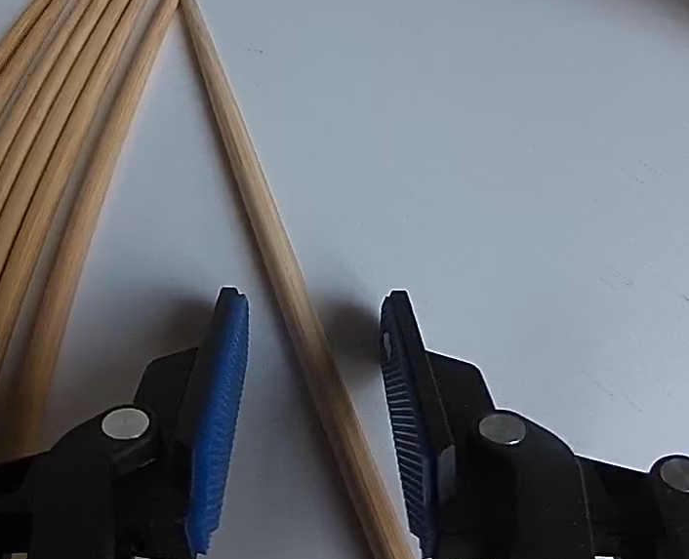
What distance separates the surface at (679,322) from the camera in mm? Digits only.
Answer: 139
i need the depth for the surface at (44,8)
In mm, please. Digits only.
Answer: 179
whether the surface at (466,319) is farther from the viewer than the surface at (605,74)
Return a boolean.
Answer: false
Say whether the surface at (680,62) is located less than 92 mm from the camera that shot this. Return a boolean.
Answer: false
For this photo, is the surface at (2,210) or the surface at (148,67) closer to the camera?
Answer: surface at (2,210)
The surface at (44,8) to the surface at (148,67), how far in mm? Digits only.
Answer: 60
